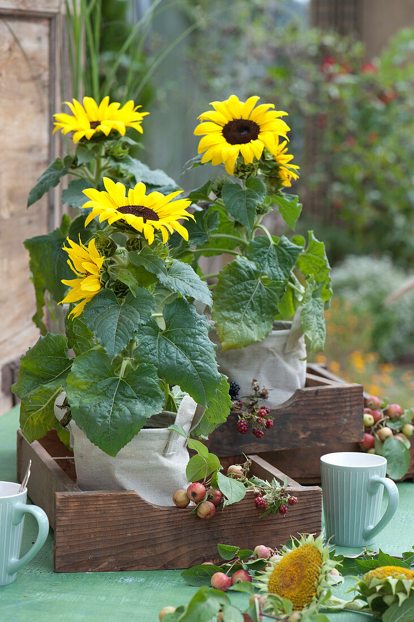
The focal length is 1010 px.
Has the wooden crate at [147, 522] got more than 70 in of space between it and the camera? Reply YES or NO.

NO

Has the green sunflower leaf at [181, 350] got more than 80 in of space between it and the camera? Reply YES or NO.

NO

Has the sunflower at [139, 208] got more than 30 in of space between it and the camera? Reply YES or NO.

YES

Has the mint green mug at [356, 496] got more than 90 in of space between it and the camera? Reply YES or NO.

NO

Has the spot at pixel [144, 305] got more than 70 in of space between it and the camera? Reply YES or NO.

NO

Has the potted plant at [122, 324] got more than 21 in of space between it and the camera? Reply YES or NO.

YES

